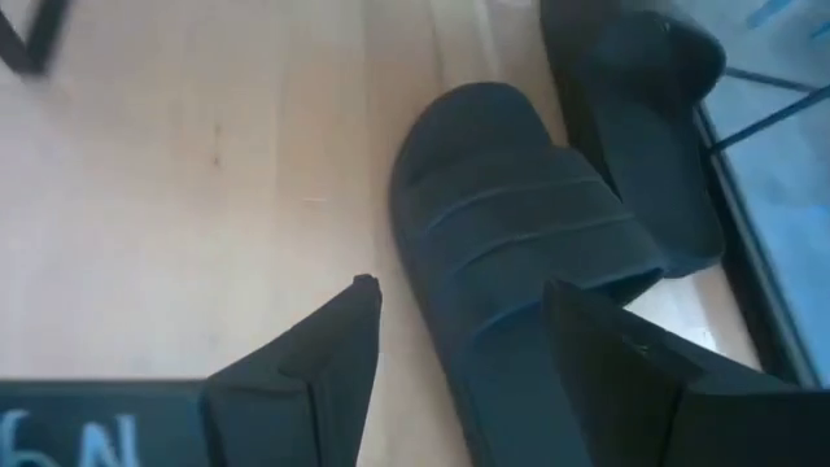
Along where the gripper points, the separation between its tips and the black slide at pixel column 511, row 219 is 7 cm.
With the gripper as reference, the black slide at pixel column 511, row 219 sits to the right.
